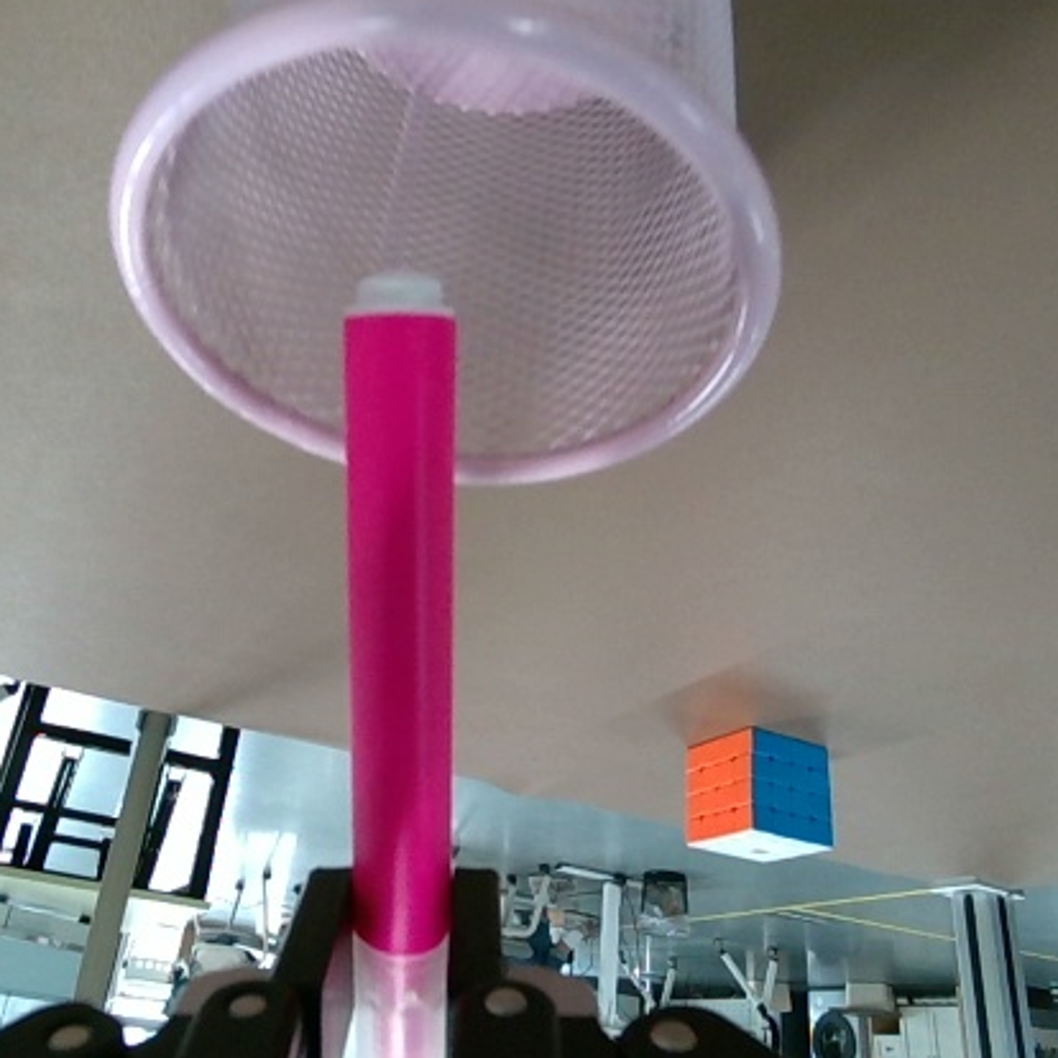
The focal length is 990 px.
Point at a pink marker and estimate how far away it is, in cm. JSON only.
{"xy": [397, 645], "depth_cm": 12.5}
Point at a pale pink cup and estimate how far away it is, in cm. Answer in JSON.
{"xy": [479, 236], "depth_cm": 19.0}
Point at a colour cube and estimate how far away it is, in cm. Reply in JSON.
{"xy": [757, 793], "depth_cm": 53.3}
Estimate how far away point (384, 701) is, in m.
0.127
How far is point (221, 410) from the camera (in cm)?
32.4
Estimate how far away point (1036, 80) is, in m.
0.196
